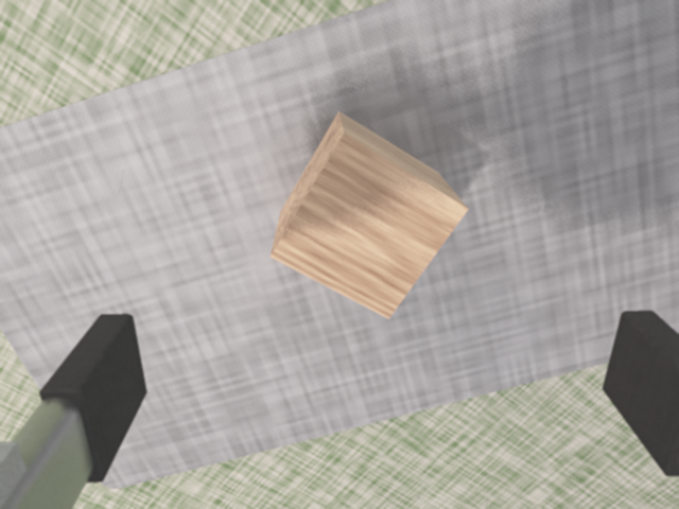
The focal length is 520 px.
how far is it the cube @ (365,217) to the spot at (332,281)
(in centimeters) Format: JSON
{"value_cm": 2.8}
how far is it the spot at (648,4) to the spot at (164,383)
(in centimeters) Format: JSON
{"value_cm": 28.2}
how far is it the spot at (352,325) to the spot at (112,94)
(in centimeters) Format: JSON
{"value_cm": 15.1}
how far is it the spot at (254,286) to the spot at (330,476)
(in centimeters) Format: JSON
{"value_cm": 13.1}
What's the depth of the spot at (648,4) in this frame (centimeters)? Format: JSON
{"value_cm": 21.1}
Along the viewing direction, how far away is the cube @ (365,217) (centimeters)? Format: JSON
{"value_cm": 18.7}
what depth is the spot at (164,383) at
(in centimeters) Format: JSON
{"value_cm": 27.5}
